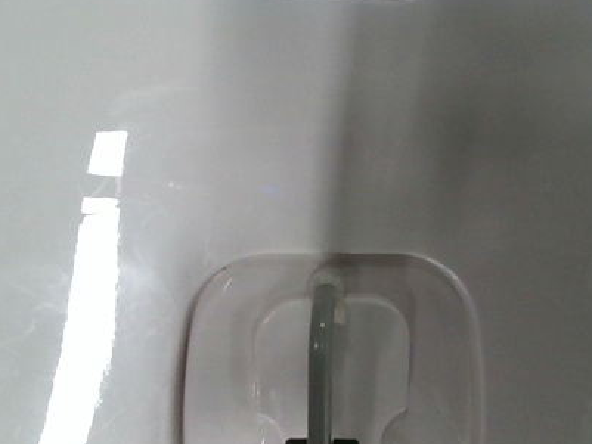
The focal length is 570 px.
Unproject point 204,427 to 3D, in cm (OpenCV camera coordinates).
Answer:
(-3.2, 7.3, 20.4)

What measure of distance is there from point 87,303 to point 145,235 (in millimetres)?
30

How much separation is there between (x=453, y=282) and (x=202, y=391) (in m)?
0.098

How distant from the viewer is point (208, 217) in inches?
7.82

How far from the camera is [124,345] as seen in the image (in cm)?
20.2

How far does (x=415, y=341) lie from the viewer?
205 mm

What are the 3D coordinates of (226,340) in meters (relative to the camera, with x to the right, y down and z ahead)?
(-0.024, 0.042, 0.202)

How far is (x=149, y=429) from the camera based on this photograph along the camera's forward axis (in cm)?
20.4

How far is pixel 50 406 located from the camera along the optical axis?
0.201 meters

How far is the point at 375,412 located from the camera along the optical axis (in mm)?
206

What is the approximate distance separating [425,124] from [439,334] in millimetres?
76

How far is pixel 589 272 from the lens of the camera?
203 mm

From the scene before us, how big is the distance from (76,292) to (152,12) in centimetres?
9.5

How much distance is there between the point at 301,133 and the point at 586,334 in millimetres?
131

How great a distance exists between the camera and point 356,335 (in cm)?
20.2

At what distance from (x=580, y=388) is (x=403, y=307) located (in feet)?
0.262

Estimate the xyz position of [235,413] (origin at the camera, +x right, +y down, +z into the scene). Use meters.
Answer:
(-0.021, 0.068, 0.203)

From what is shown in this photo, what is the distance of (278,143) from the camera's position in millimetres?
195
